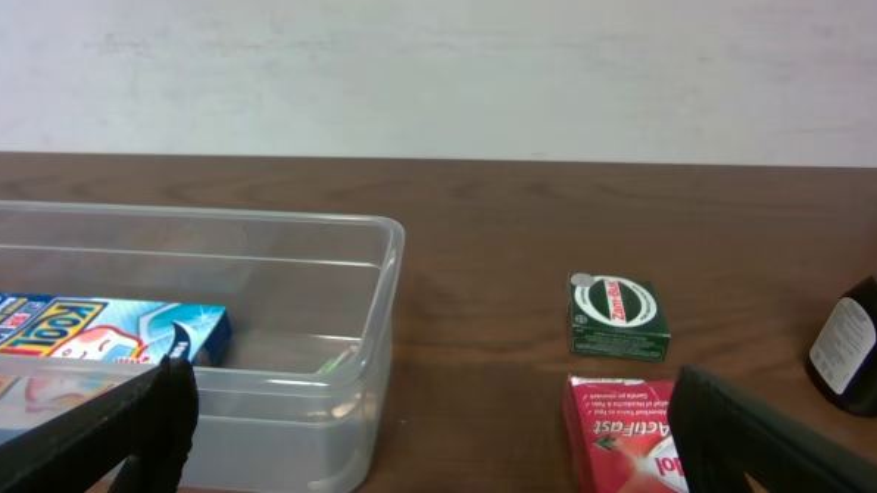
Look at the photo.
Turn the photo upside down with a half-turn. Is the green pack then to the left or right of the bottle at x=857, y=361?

right

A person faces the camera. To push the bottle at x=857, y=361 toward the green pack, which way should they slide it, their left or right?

right

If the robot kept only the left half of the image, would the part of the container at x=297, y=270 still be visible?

yes

